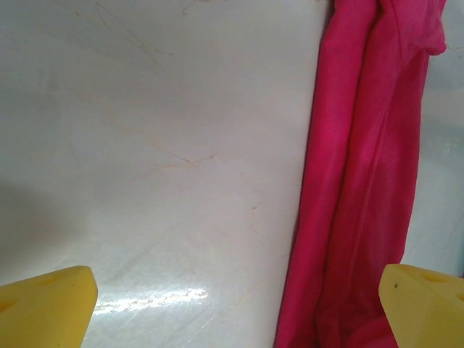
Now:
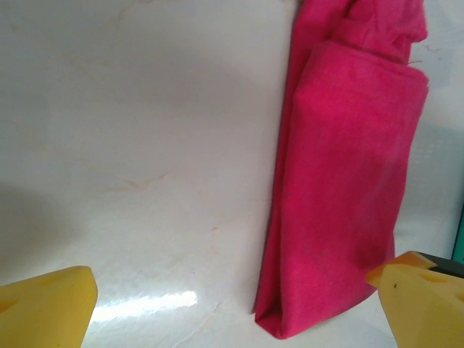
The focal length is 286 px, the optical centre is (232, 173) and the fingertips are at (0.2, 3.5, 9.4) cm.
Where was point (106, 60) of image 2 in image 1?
[172, 50]
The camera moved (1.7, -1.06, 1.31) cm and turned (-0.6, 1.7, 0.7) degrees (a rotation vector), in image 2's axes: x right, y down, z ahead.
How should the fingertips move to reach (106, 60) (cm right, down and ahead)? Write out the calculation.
In image 1: (172, 50)
Lens distortion: small
Corrected for the turn = (172, 50) rotated by (0.6, -1.7, -0.7) degrees = (161, 46)
Shift in x = 161 - 106 = 55 px
Pixels from centre = 161 - 232 = -71 px
Depth = (focal length * move right - pixels from centre * move ahead) / shift = (286 * 1.7 - (-71) * 1.31) / 55 = (486.2 - (-93.01)) / 55 = 579.21 / 55 = 10.5 cm
Right of the camera = (x - centre x) * depth / focal length = (106 - 232) * 10.5 / 286 = -4.6 cm
Down from the camera = (y - centre y) * depth / focal length = (60 - 173) * 10.5 / 286 = -4.1 cm
Offset = (right, down, depth) - fingertips = (-4.6, -4.1, 10.5) - (0.2, 3.5, 9.4) = (-4.8, -7.6, 1.1) cm
Between the fingers? no
